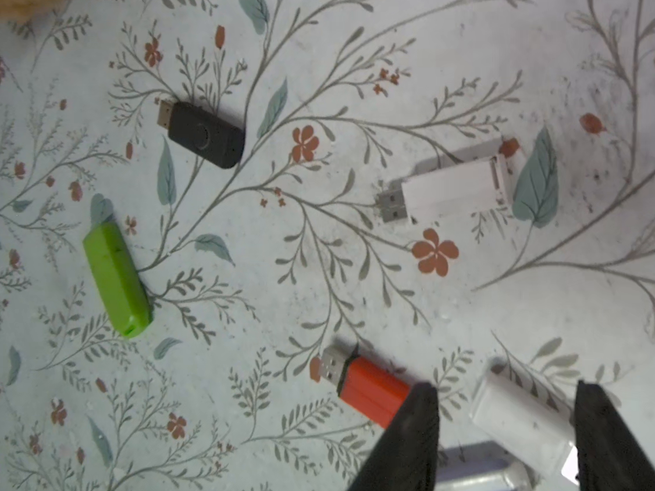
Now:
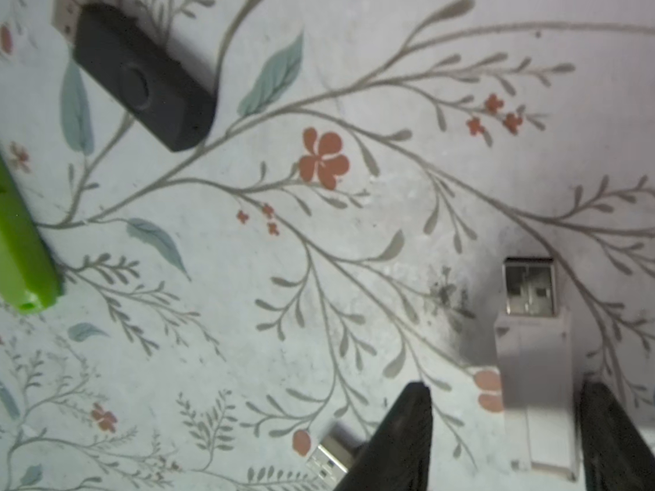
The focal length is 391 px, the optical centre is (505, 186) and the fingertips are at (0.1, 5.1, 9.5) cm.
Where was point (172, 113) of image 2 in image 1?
[220, 142]
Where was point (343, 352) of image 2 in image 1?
[332, 273]
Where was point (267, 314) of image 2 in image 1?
[284, 267]
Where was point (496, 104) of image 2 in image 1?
[385, 73]
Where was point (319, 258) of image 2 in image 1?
[310, 209]
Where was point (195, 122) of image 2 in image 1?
[233, 146]
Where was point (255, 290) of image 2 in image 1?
[275, 253]
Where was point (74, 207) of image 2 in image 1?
[162, 246]
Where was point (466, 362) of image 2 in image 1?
[405, 242]
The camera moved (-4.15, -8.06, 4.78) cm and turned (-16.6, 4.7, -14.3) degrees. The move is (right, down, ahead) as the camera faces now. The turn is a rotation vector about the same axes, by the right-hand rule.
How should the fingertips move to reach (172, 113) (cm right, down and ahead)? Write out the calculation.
Same point in image 1: (220, 142)
Lens distortion: small
Without the rotation = (220, 142) rotated by (16.6, -4.7, 14.3) degrees = (170, -77)
Parallax in y = -77 - 113 = -190 px
Pixels from centre = -77 - 186 = -263 px
Depth = (focal length * move down - pixels from centre * move ahead) / parallax = (391 * (-8.06) - (-263) * 4.78) / (-190) = (-3151.46 - (-1257.14)) / (-190) = -1894.32 / (-190) = 10.0 cm
Right of the camera ~ -8.5 cm
Down from the camera ~ -1.7 cm
From the fingertips = (right, down, depth) - fingertips = (-8.5, -1.7, 10.0) - (0.1, 5.1, 9.5) = (-8.6, -6.8, 0.5) cm
Would the fingertips close on that exact spot? no
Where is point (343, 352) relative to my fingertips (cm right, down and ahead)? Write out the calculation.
Same point in image 1: (332, 273)
Lens distortion: small
Without the rotation = (332, 273) rotated by (16.6, -4.7, 14.3) degrees = (291, 110)
Parallax in y = 110 - 352 = -242 px
Pixels from centre = 110 - 186 = -76 px
Depth = (focal length * move down - pixels from centre * move ahead) / parallax = (391 * (-8.06) - (-76) * 4.78) / (-242) = (-3151.46 - (-363.28)) / (-242) = -2788.18 / (-242) = 11.5 cm
Right of the camera ~ -4.8 cm
Down from the camera ~ 4.6 cm
From the fingertips = (right, down, depth) - fingertips = (-4.8, 4.6, 11.5) - (0.1, 5.1, 9.5) = (-4.9, -0.5, 2.0) cm
Would the fingertips close on that exact spot? no
